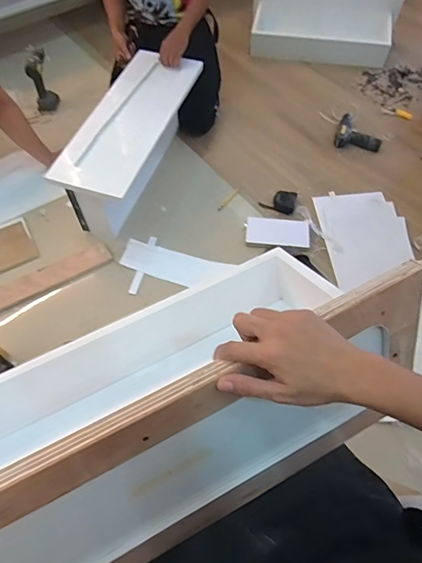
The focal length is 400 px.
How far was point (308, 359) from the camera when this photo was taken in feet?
1.206

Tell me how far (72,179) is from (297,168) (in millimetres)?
905

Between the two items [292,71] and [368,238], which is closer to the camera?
[368,238]

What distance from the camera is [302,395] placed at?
0.369 metres

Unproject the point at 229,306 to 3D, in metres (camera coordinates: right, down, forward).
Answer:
(0.036, 0.046, 0.752)

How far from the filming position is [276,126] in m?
1.762

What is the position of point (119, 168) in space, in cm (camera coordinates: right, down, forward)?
(-29.1, -35.8, 127.3)

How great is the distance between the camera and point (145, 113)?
1396mm

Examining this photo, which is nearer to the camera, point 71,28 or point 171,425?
point 171,425

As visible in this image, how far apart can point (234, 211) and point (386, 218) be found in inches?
22.01

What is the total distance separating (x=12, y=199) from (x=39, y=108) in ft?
1.590

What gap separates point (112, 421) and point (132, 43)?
63.48 inches

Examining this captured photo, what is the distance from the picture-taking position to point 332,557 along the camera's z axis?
433 millimetres

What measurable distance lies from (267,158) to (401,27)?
137.8cm

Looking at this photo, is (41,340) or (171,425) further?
(41,340)

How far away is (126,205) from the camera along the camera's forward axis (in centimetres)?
141.4

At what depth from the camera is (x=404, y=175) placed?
5.249ft

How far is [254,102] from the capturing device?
181.9cm

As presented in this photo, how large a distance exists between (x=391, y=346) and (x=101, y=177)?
1.017 meters

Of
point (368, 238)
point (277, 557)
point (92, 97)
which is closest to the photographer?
point (277, 557)

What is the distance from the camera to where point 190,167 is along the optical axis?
5.159ft

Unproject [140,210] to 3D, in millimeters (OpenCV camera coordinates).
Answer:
(-261, -265, 1498)

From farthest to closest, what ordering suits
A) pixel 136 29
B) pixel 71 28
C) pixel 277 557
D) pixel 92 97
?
pixel 71 28 → pixel 92 97 → pixel 136 29 → pixel 277 557
